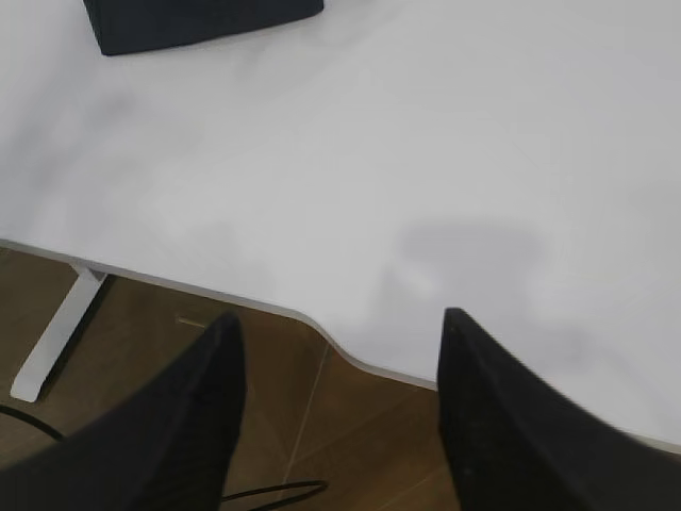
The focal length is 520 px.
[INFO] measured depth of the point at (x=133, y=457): 6.7 cm
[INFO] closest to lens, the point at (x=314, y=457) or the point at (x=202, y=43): the point at (x=202, y=43)
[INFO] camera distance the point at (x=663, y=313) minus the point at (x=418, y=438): -67.4 cm
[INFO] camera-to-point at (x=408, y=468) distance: 100.0 cm
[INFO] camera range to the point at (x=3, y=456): 102.6 cm
